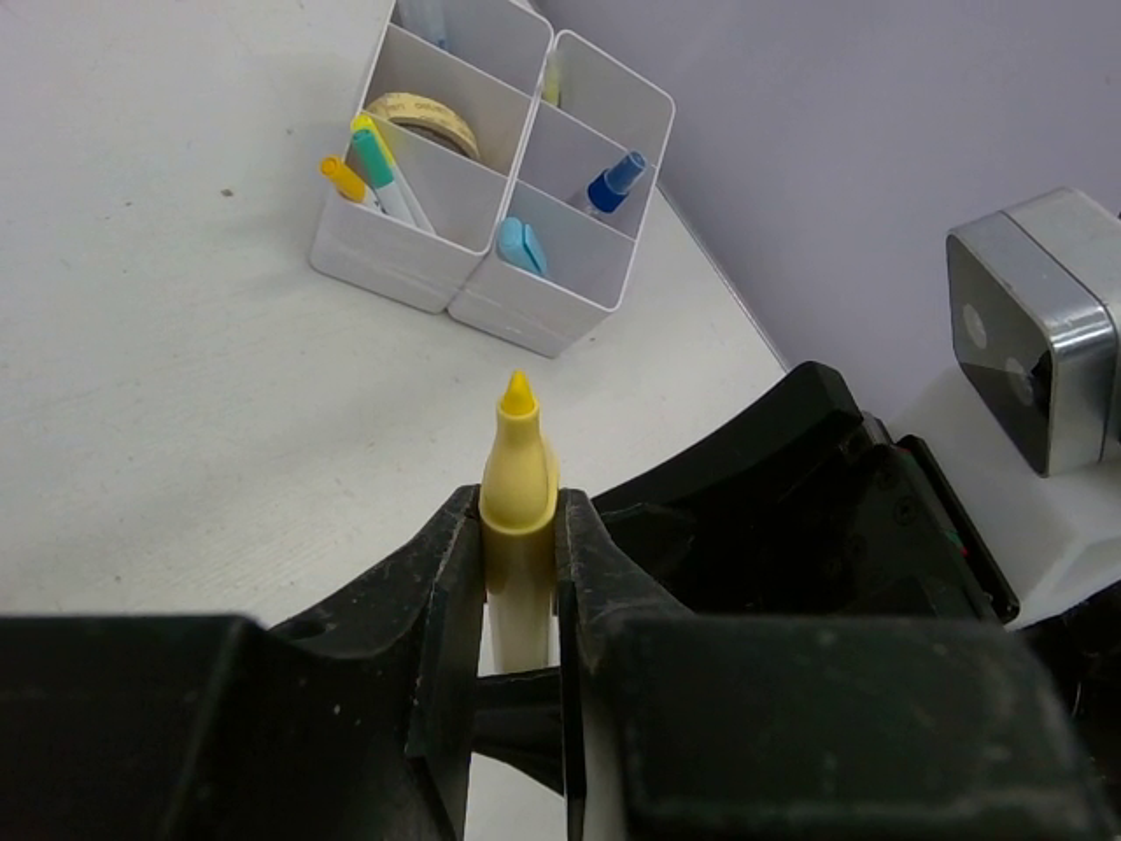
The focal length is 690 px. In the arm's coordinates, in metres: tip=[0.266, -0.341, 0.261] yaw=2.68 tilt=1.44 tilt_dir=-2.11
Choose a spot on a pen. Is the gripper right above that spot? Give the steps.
Pen: pixel (379, 174)
Spot straight below the gripper: (276, 682)
Offset right in the image ≈ -0.015 m, ignoring height (the point only appears right of the landing spot because of the viewpoint)
Offset up in the image ≈ 0.253 m
Image right, in the arm's axes = (cos(yaw), sin(yaw)) = (cos(2.68), sin(2.68)) = (-0.895, 0.445)
Image up, in the arm's axes = (-sin(yaw), cos(yaw)) = (-0.445, -0.895)
Move = offset right × image right + offset up × image up = -0.015 × (-0.895, 0.445) + 0.253 × (-0.445, -0.895) = (-0.099, -0.233) m
Target = tip + move = (0.266, -0.341) + (-0.099, -0.233) = (0.167, -0.574) m
Distance to move = √((-0.099)² + (-0.233)²) = 0.253 m
Lined up (within 0.02 m)? 0.253 ≥ 0.02, so no
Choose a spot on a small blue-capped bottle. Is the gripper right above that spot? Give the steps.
Small blue-capped bottle: pixel (605, 193)
Spot straight below the gripper: (276, 682)
Offset right in the image ≈ 0.120 m
Offset up in the image ≈ 0.290 m
Image right, in the arm's axes = (cos(yaw), sin(yaw)) = (cos(2.68), sin(2.68)) = (-0.895, 0.445)
Image up, in the arm's axes = (-sin(yaw), cos(yaw)) = (-0.445, -0.895)
Move = offset right × image right + offset up × image up = 0.120 × (-0.895, 0.445) + 0.290 × (-0.445, -0.895) = (-0.236, -0.206) m
Target = tip + move = (0.266, -0.341) + (-0.236, -0.206) = (0.030, -0.547) m
Distance to move = √((-0.236)² + (-0.206)²) = 0.313 m
Lined up (within 0.02 m)? 0.313 ≥ 0.02, so no
